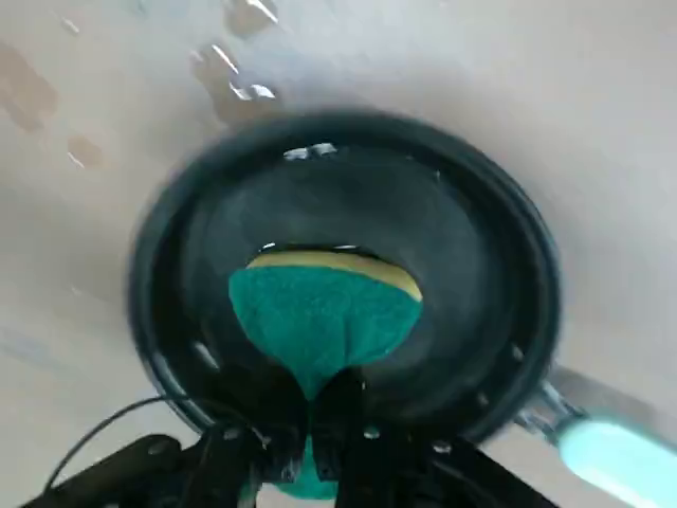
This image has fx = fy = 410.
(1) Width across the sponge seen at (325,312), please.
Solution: Approx. 5.8 cm
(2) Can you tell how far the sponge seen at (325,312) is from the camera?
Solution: Approx. 13.8 cm
